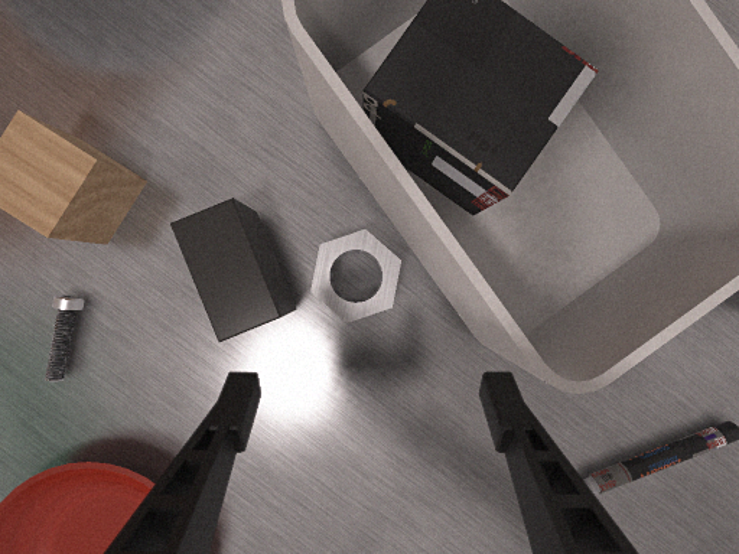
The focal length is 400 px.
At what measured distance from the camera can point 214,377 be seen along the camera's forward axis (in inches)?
8.06

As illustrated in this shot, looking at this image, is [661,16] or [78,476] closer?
[661,16]

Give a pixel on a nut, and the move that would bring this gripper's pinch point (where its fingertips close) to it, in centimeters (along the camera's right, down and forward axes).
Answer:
[326,289], offset (-2.0, -2.4, 7.3)

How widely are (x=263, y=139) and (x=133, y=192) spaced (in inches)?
2.74

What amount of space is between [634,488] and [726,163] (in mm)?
162

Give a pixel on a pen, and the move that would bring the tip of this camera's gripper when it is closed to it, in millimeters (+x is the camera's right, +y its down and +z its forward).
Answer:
(663, 458), offset (146, 60, 87)

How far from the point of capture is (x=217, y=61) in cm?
20.4

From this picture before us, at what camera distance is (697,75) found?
5.68 inches

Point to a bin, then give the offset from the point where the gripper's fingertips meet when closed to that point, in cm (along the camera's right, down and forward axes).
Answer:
(592, 198), offset (11.3, -6.9, 9.2)

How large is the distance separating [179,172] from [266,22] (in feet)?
0.29

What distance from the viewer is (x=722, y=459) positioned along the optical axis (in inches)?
8.17

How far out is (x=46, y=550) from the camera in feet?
0.66

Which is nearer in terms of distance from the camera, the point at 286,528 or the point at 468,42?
the point at 468,42

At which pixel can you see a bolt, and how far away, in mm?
(62, 335), 195 mm

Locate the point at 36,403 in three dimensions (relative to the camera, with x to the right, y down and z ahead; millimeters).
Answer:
(-170, 64, 204)

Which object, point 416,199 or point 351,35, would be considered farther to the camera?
point 351,35

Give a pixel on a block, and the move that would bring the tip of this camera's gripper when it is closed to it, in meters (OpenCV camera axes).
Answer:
(233,267), offset (-0.057, -0.033, 0.055)

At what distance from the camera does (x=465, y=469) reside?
20.6 cm

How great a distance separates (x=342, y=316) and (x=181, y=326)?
87mm

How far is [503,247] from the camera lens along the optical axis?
20.3 centimetres

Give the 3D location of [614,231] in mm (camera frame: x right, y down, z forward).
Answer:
(124, -23, 203)

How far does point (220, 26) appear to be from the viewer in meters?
0.20

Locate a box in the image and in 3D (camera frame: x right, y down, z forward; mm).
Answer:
(474, 97), at (39, -67, 149)
